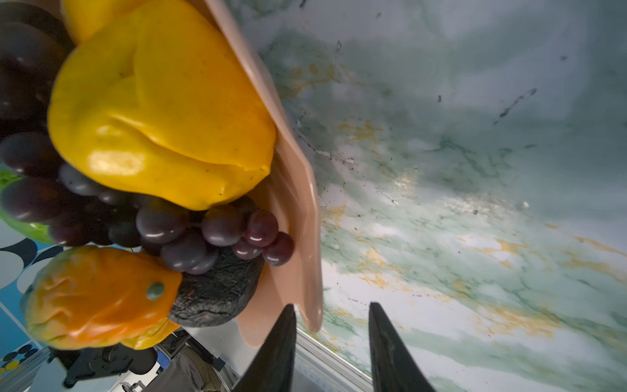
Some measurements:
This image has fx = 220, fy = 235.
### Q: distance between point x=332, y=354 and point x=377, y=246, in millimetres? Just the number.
193

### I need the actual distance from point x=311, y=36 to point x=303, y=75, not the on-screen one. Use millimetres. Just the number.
17

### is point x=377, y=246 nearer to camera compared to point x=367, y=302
yes

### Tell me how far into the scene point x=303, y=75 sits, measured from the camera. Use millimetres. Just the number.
115

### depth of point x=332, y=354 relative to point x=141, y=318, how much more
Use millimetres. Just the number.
174

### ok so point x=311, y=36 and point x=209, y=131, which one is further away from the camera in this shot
point x=311, y=36

